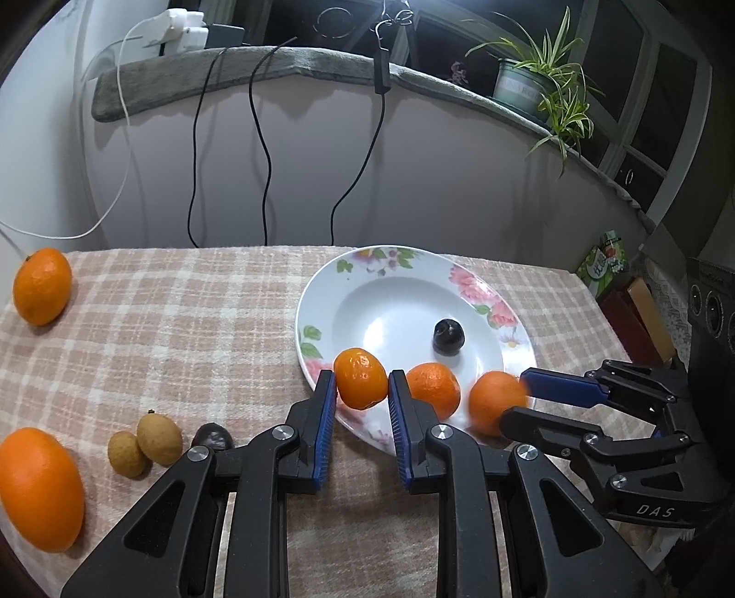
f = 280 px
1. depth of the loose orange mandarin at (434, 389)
Roughly 14.9 cm
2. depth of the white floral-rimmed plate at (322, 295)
Roughly 19.0 cm
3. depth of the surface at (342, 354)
Roughly 12.5 cm
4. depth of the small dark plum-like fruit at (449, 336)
Roughly 19.8 cm
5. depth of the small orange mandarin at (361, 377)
Roughly 11.5 cm
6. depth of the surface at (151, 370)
Roughly 14.7 cm
